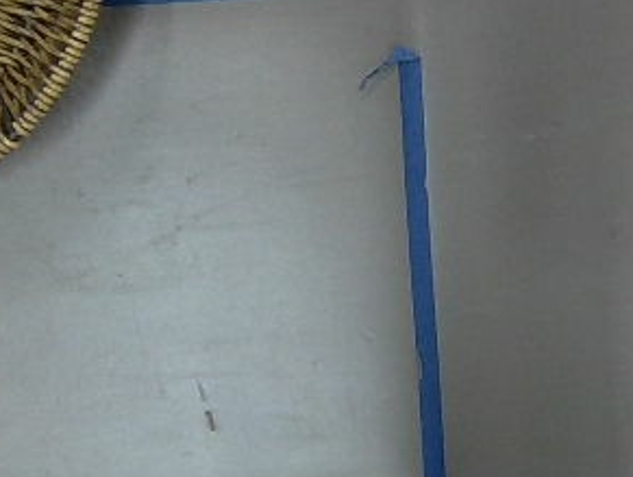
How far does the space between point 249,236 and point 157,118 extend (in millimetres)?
65

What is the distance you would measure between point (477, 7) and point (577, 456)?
0.21m

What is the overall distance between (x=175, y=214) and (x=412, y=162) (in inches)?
4.24

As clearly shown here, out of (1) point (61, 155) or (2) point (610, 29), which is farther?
(1) point (61, 155)

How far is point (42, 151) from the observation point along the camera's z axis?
18.11 inches

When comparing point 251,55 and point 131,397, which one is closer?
point 251,55

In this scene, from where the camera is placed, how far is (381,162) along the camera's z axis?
44.9cm

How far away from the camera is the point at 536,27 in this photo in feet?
1.43

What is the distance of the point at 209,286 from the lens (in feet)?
1.52

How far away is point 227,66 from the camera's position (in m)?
0.45

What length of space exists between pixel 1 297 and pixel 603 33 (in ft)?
0.96

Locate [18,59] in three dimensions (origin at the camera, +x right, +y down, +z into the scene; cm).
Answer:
(-12.5, -7.6, 44.4)

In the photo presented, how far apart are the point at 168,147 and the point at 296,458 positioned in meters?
0.15

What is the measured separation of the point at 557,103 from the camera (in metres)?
0.44

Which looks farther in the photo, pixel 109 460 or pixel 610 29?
pixel 109 460

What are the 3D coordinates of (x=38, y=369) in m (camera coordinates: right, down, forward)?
(-0.126, 0.059, 0.476)

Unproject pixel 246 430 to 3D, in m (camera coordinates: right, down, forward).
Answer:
(-0.032, 0.088, 0.473)

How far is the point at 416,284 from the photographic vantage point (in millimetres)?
456

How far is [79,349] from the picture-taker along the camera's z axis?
0.47 metres

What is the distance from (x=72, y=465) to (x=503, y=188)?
0.23 metres

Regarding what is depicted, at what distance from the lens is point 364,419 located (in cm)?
46.8
